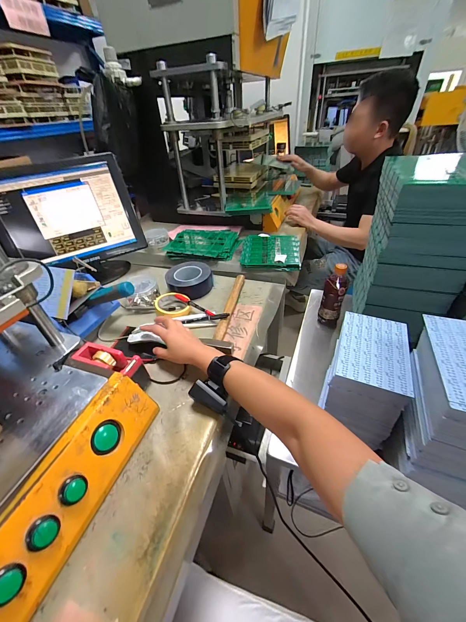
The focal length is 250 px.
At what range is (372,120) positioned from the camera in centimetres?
91.2

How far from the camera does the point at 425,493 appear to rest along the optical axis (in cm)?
21.4

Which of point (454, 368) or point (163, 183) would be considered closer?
point (454, 368)

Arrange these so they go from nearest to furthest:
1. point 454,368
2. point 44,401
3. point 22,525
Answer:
point 22,525, point 454,368, point 44,401

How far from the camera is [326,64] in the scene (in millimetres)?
1867

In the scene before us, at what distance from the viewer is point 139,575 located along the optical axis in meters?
0.293

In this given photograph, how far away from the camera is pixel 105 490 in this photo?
35.2 centimetres

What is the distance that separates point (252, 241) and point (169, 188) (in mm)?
488

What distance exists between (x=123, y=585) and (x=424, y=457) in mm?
413

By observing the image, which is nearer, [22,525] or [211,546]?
[22,525]

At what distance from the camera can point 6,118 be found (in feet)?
4.565

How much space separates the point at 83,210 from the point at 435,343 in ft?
2.933

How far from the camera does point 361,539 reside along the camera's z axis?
0.218 m

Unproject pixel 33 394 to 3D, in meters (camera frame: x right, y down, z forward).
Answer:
(-0.318, 0.134, 0.399)

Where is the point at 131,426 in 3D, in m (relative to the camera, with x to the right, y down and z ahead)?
(-0.163, 0.185, 0.403)

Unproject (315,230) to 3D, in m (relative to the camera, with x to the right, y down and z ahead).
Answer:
(0.353, -0.345, 1.071)

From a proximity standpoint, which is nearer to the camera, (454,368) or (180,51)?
(454,368)

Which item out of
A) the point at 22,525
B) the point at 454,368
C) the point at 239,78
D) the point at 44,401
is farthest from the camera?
the point at 239,78

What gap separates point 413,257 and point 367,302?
0.683 ft

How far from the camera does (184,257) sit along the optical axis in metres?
0.906

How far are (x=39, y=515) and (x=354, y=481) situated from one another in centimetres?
35.8

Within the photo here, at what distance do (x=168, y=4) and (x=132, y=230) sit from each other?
663 millimetres

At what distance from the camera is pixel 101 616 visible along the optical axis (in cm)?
27.1
